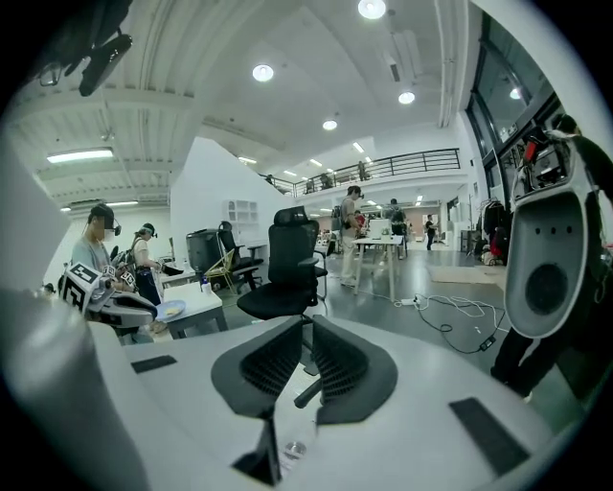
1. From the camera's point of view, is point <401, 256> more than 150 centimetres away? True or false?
True
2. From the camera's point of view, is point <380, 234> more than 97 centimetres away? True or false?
True
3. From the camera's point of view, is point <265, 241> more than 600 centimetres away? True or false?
False
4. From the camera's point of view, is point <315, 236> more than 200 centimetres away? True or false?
False
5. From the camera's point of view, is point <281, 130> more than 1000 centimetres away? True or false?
False
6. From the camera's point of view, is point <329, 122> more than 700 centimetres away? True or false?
False
